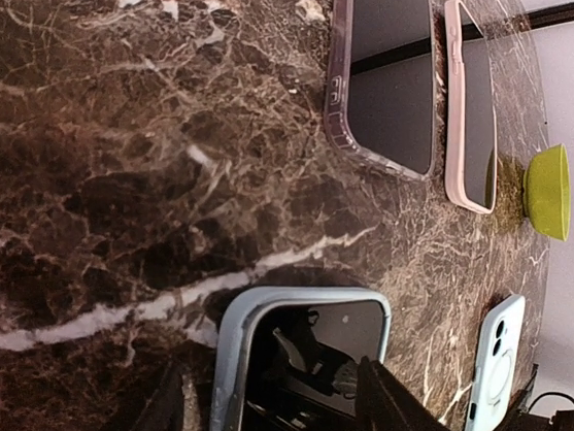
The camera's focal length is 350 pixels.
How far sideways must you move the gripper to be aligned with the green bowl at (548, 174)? 29.7cm to the right
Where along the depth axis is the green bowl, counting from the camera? 28.6cm
